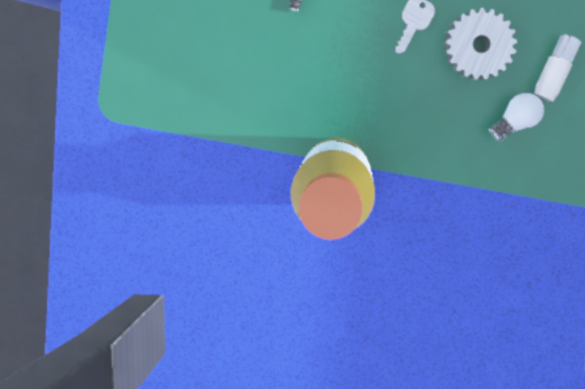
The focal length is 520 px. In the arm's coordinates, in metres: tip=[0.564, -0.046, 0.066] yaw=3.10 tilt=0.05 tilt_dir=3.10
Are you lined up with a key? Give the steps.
Key: pixel (414, 20)
Where the gripper would land: (361, 215)
Gap right in the image ≈ 0.036 m
Gap up in the image ≈ 0.105 m
Image right, in the arm's axes = (cos(yaw), sin(yaw)) = (cos(3.10), sin(3.10)) = (-0.999, 0.042)
Image up, in the arm's axes = (-sin(yaw), cos(yaw)) = (-0.042, -0.999)
Move = gap right · image right + gap up · image up = 0.036 · (-0.999, 0.042) + 0.105 · (-0.042, -0.999) = (-0.040, -0.103) m
Target = tip + move = (0.564, -0.046) + (-0.040, -0.103) = (0.524, -0.149) m
Length of the move = √((-0.040)² + (-0.103)²) = 0.110 m
Lined up (within 0.02 m)? 0.110 ≥ 0.02, so no
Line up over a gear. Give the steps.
Gear: pixel (492, 40)
Where the gripper would land: (361, 215)
Gap right in the image ≈ 0.083 m
Gap up in the image ≈ 0.091 m
Image right, in the arm's axes = (cos(yaw), sin(yaw)) = (cos(3.10), sin(3.10)) = (-0.999, 0.042)
Image up, in the arm's axes = (-sin(yaw), cos(yaw)) = (-0.042, -0.999)
Move = gap right · image right + gap up · image up = 0.083 · (-0.999, 0.042) + 0.091 · (-0.042, -0.999) = (-0.087, -0.087) m
Target = tip + move = (0.564, -0.046) + (-0.087, -0.087) = (0.477, -0.133) m
Length of the move = √((-0.087)² + (-0.087)²) = 0.123 m
Lined up to begin with (within 0.02 m)? 0.123 ≥ 0.02, so no
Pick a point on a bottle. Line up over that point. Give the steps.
Bottle: pixel (333, 189)
Where the gripper would land: (361, 215)
Gap right in the image ≈ -0.014 m
Gap up in the image ≈ 0.012 m
Image right, in the arm's axes = (cos(yaw), sin(yaw)) = (cos(3.10), sin(3.10)) = (-0.999, 0.042)
Image up, in the arm's axes = (-sin(yaw), cos(yaw)) = (-0.042, -0.999)
Move = gap right · image right + gap up · image up = -0.014 · (-0.999, 0.042) + 0.012 · (-0.042, -0.999) = (0.013, -0.013) m
Target = tip + move = (0.564, -0.046) + (0.013, -0.013) = (0.577, -0.059) m
Length of the move = √(0.013² + (-0.013)²) = 0.018 m
Lined up to begin with (within 0.02 m)? 0.018 < 0.02, so yes
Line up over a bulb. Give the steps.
Bulb: pixel (518, 116)
Where the gripper would land: (361, 215)
Gap right in the image ≈ 0.100 m
Gap up in the image ≈ 0.043 m
Image right, in the arm's axes = (cos(yaw), sin(yaw)) = (cos(3.10), sin(3.10)) = (-0.999, 0.042)
Image up, in the arm's axes = (-sin(yaw), cos(yaw)) = (-0.042, -0.999)
Move = gap right · image right + gap up · image up = 0.100 · (-0.999, 0.042) + 0.043 · (-0.042, -0.999) = (-0.102, -0.039) m
Target = tip + move = (0.564, -0.046) + (-0.102, -0.039) = (0.462, -0.085) m
Length of the move = √((-0.102)² + (-0.039)²) = 0.109 m
Lined up to begin with (within 0.02 m)? 0.109 ≥ 0.02, so no
